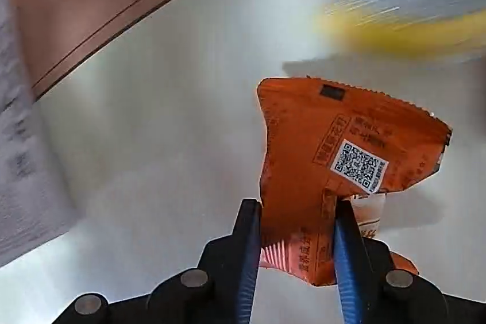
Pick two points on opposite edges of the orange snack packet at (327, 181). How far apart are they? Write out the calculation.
Real size ≈ 5.3 cm
Endpoints: (259, 183), (422, 179)
Size in the image = √((422 - 259)² + (183 - 179)²) = 163 px
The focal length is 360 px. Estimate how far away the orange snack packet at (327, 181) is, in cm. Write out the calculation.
Distance from the camera = focal length · real size / size in the image = 360 · 5.3 / 163 = 11.7 cm
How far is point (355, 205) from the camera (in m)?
0.110
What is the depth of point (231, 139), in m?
0.184
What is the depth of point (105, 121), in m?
0.209
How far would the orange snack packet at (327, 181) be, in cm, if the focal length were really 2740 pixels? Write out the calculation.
Distance from the camera = focal length · real size / size in the image = 2740 · 5.3 / 163 = 89.1 cm
